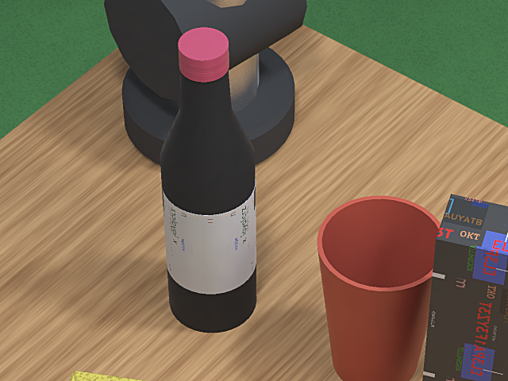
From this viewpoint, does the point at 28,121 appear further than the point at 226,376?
Yes

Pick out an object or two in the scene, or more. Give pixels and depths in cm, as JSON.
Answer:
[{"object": "bottle", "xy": [209, 194], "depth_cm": 111.7}]

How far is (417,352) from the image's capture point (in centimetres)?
116.1

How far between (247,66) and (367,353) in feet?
0.843

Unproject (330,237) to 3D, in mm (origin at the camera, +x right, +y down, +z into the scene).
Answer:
(48, 30, 1136)

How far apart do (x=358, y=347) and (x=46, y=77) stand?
1720mm

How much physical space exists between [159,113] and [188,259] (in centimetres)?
18.1

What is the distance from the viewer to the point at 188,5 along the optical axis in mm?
1220

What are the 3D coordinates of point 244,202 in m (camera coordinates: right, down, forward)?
(-0.006, 0.008, 1.137)

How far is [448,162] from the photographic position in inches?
52.16

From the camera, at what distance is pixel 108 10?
128.1 cm

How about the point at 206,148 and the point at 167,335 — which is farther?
the point at 167,335

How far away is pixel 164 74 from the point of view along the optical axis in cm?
126.4

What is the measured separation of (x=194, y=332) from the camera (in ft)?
3.978

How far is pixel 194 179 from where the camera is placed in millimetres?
1112

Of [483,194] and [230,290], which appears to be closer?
[230,290]

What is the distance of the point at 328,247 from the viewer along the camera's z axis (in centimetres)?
113.6

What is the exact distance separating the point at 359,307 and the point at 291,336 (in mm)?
116
